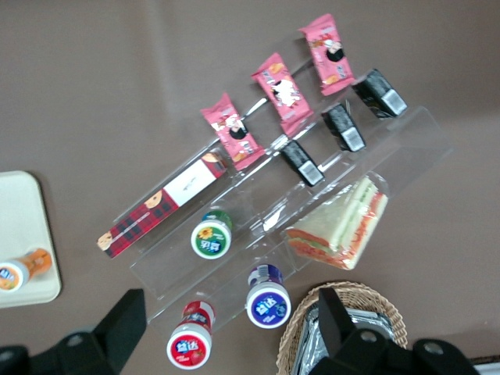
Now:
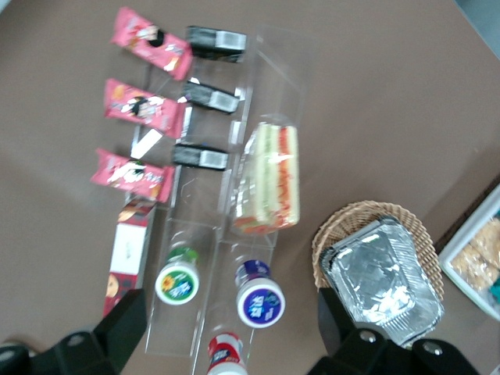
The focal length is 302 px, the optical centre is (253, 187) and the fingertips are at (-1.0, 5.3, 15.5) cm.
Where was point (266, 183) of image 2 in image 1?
[349, 223]
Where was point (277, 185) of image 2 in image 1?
[355, 231]
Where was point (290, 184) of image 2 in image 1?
[363, 238]
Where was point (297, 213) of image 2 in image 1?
[355, 263]
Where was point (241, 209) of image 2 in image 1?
[308, 226]
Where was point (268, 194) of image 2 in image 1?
[345, 233]
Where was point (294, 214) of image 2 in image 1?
[354, 262]
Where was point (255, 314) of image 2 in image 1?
[259, 310]
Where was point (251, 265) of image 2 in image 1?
[274, 271]
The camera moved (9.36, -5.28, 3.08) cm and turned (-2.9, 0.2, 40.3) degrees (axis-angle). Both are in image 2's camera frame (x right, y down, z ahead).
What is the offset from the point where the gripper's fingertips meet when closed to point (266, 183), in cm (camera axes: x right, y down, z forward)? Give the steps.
Match in image 1: (349, 223)
Lens distortion: small
With the camera's turn undone = (349, 223) rotated by (2.9, -0.2, -40.3) degrees = (343, 139)
Shift in x = 343 − 266 = 77 px
Pixels from centre = 343 − 253 = 90 px
Depth = (focal length × move right − pixels from centre × move ahead) ÷ shift = (302 × 9.36 − 90 × 3.08) ÷ 77 = (2826.72 − 277.2) ÷ 77 = 2549.52 ÷ 77 = 33.1 cm
Right of the camera = (x − centre x) × depth ÷ focal length = (266 − 253) × 33.1 ÷ 302 = 1.4 cm
Down from the camera = (y − centre y) × depth ÷ focal length = (183 − 187) × 33.1 ÷ 302 = -0.4 cm
Offset = (right, down, depth) − fingertips = (1.4, -0.4, 33.1) − (-1.0, 5.3, 15.5) = (2.4, -5.7, 17.6) cm
Between the fingers? no
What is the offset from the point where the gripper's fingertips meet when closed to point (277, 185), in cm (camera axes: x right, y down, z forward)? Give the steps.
Match in image 1: (355, 231)
Lens distortion: small
With the camera's turn undone = (355, 231) rotated by (2.9, -0.2, -40.3) degrees = (353, 141)
Shift in x = 353 − 277 = 76 px
Pixels from centre = 353 − 253 = 100 px
Depth = (focal length × move right − pixels from centre × move ahead) ÷ shift = (302 × 9.36 − 100 × 3.08) ÷ 76 = (2826.72 − 308) ÷ 76 = 2518.72 ÷ 76 = 33.1 cm
Right of the camera = (x − centre x) × depth ÷ focal length = (277 − 253) × 33.1 ÷ 302 = 2.6 cm
Down from the camera = (y − centre y) × depth ÷ focal length = (185 − 187) × 33.1 ÷ 302 = -0.2 cm
Offset = (right, down, depth) − fingertips = (2.6, -0.2, 33.1) − (-1.0, 5.3, 15.5) = (3.6, -5.5, 17.6) cm
Between the fingers? no
